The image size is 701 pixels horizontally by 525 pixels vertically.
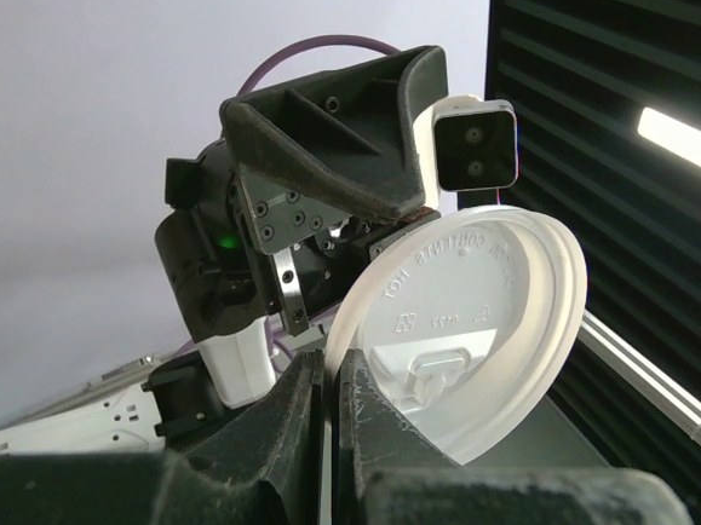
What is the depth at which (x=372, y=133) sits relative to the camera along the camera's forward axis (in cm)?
17.9

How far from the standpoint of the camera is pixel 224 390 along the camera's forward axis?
1.507 ft

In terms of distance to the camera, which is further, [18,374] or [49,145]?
[18,374]

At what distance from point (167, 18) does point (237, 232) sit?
405mm

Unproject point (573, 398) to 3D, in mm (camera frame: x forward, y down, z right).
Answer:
(2907, 774, 1265)

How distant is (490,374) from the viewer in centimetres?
17.1

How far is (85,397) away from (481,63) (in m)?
0.796

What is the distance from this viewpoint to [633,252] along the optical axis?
206.1 centimetres

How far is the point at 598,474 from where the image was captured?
0.032 m

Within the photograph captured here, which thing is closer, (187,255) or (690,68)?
(187,255)

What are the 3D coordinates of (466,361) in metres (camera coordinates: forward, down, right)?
(0.167, 0.032, 0.038)

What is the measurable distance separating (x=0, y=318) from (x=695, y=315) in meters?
2.203

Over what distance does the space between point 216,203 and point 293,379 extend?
0.673 ft

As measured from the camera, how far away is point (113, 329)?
764 mm

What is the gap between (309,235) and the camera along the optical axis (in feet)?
0.715

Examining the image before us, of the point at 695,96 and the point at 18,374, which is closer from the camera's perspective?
the point at 18,374

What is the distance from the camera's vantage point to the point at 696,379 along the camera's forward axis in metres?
2.077

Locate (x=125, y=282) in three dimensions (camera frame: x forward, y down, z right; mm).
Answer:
(734, 28, -316)

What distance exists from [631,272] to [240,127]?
7.735 feet

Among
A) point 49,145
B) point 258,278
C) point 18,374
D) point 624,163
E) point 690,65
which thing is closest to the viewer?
point 258,278

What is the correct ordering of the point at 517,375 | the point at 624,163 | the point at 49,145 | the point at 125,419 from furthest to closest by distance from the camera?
the point at 624,163, the point at 49,145, the point at 125,419, the point at 517,375

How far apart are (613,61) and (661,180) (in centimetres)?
47.2

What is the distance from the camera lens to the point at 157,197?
0.689m
